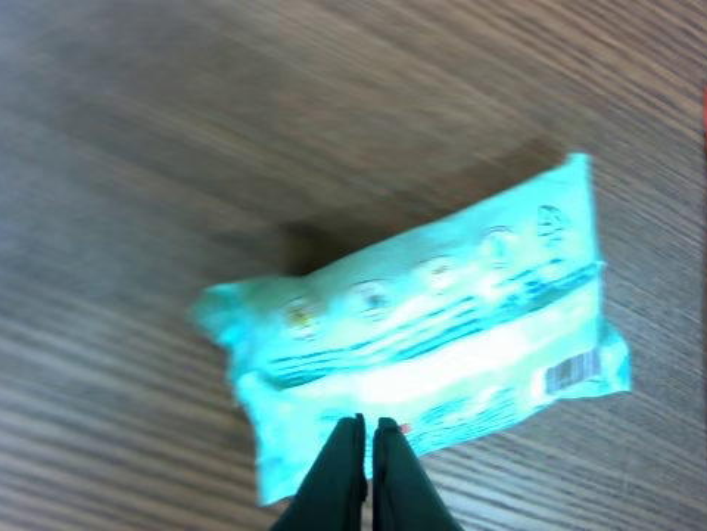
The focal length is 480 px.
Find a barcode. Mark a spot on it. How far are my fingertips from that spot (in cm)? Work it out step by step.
Where the fingertips would meet: pixel (367, 440), depth ≈ 9.5 cm
Barcode: pixel (576, 369), depth ≈ 14.4 cm
Ahead = object depth - fingertip depth = 14.4 - 9.5 = 4.9 cm
Right of the fingertips ≈ 6.3 cm
Down from the fingertips ≈ -0.3 cm
Distance = √(ahead² + right² + down²) = √(4.9² + 6.3² + (-0.3)²) = 8.0 cm
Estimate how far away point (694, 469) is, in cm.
18.7
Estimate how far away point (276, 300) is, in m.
0.13
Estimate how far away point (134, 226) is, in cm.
15.0
